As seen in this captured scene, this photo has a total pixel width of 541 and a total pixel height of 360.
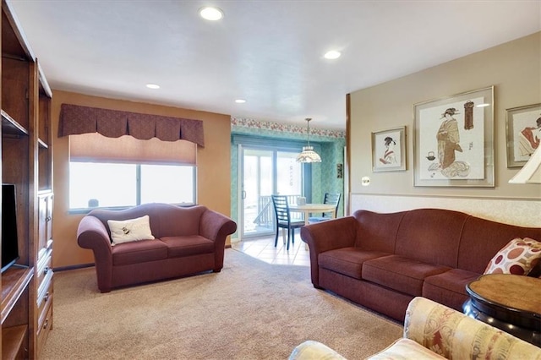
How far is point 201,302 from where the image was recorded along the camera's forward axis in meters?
2.98

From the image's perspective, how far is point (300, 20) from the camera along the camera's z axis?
7.27 ft

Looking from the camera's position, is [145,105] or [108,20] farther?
[145,105]

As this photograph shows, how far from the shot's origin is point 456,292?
2137mm

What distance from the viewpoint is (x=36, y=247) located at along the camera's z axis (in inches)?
70.6

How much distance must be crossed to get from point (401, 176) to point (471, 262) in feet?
4.00

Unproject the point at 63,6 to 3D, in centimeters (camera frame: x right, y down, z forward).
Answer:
(-143, -120, 205)

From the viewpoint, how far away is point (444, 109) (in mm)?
3041

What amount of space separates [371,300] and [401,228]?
2.79ft

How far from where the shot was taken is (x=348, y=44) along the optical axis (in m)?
2.60

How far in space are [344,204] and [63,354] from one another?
6.06m

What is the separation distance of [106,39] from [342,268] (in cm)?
302

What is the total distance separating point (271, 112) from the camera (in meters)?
5.33

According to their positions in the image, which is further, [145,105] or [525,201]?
[145,105]

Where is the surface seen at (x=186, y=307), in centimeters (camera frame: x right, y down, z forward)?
(-81, 123, 286)

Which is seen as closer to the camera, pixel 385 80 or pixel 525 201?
pixel 525 201

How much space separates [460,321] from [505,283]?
0.74 m

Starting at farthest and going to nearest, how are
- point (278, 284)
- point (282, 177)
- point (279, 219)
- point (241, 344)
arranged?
point (282, 177)
point (279, 219)
point (278, 284)
point (241, 344)

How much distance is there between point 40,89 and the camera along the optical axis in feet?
7.72

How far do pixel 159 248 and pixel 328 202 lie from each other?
413cm

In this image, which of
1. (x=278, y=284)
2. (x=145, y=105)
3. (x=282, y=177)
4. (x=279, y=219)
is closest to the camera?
(x=278, y=284)

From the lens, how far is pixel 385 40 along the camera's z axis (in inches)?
100.0

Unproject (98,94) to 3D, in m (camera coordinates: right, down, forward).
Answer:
(-2.39, -1.19, 4.11)
